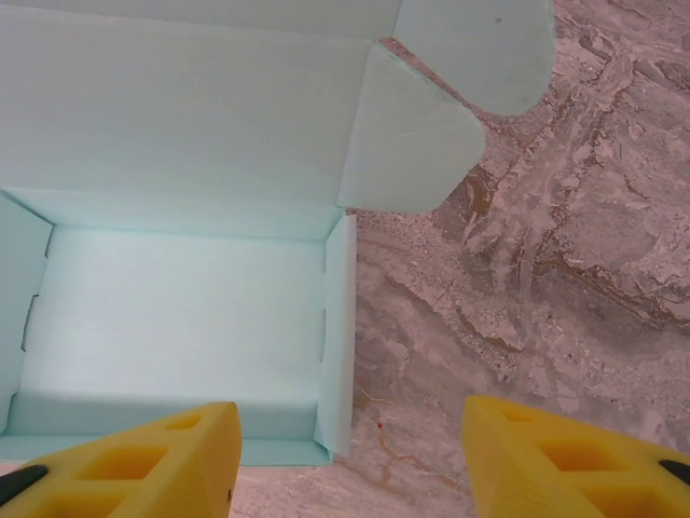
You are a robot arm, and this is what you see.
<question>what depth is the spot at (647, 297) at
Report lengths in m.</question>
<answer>Looks like 0.24 meters.</answer>
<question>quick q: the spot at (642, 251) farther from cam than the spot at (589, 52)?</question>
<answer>No.</answer>
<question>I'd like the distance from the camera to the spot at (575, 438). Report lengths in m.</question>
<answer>0.07 meters or so.</answer>
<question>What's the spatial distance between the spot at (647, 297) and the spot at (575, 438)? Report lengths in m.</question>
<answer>Close to 0.21 meters.</answer>
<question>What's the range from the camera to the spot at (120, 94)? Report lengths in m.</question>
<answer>0.11 meters from the camera.</answer>
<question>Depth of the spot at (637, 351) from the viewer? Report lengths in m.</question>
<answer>I'd estimate 0.23 meters.</answer>
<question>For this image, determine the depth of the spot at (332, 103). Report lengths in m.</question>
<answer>0.11 meters.</answer>
